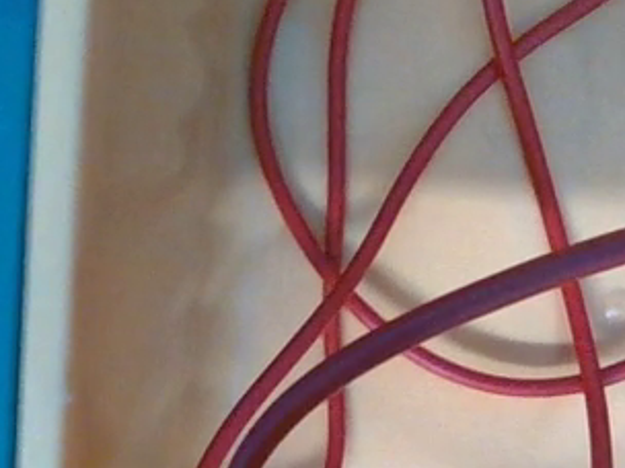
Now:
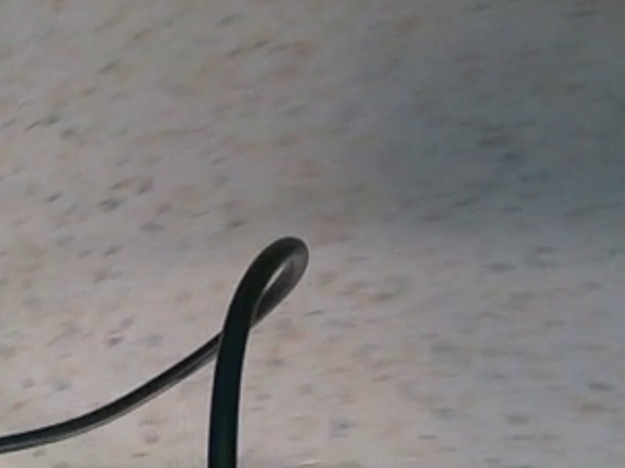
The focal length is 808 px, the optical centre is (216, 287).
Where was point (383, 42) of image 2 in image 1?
out of view
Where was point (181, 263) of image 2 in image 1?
out of view
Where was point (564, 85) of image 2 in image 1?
out of view
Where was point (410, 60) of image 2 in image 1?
out of view
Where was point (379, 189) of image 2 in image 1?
out of view
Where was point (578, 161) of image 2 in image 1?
out of view
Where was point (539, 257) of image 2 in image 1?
out of view
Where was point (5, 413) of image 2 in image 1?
out of view
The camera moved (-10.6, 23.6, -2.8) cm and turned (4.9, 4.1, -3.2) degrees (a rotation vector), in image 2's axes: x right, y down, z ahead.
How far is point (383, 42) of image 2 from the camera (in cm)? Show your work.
In image 1: out of view, so can't triangulate
Depth by eye ≈ 19.6 cm
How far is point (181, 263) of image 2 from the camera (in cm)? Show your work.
In image 1: out of view, so can't triangulate
Depth by eye ≈ 20.4 cm
